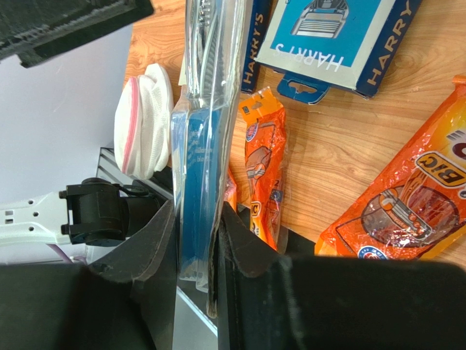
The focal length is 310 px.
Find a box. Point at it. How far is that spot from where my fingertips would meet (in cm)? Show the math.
Where the fingertips would meet: at (194, 210), depth ≈ 14.9 cm
Box: at (334, 38), depth ≈ 25.2 cm
Ahead = object depth − fingertip depth = 25.2 − 14.9 = 10.3 cm
Right of the fingertips ≈ 11.3 cm
Down from the fingertips ≈ -12.7 cm
Distance = √(ahead² + right² + down²) = √(10.3² + 11.3² + (-12.7)²) = 19.9 cm
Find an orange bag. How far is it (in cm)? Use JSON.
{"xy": [435, 192], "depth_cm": 20.0}
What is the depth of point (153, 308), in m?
0.084
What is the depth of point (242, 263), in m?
0.078
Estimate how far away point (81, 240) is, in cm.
40.9
